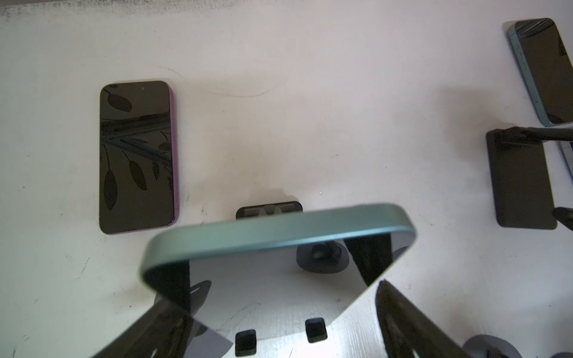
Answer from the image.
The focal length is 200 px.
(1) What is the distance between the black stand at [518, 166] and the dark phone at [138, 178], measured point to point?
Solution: About 43.8 cm
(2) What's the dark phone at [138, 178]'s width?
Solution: About 7.3 cm
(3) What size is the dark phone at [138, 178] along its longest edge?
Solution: About 14.7 cm
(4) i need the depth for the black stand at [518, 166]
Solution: About 24.6 cm
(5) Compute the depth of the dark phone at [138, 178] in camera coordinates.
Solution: About 20.1 cm
